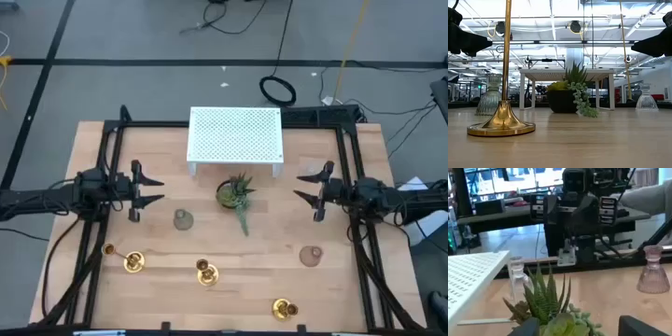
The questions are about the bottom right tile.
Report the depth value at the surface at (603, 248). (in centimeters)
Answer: Looks like 82.9 centimeters.
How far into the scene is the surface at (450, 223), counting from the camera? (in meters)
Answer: 5.168 meters.
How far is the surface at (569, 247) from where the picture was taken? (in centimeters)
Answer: The surface at (569, 247) sits about 90.7 centimeters away.
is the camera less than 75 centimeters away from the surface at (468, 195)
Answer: No.
